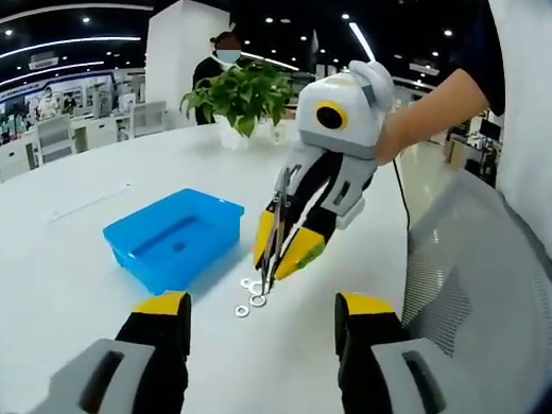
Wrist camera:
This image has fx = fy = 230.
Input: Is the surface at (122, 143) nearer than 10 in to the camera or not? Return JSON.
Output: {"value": false}
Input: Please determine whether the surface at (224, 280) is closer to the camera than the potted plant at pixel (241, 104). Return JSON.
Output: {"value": true}
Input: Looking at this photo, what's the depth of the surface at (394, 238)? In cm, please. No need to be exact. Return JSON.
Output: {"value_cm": 36}
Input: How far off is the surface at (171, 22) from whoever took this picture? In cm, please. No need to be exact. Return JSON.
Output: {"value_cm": 225}
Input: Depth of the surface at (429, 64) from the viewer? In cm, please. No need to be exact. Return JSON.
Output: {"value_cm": 368}
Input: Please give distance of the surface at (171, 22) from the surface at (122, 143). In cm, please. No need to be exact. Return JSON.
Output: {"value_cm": 299}
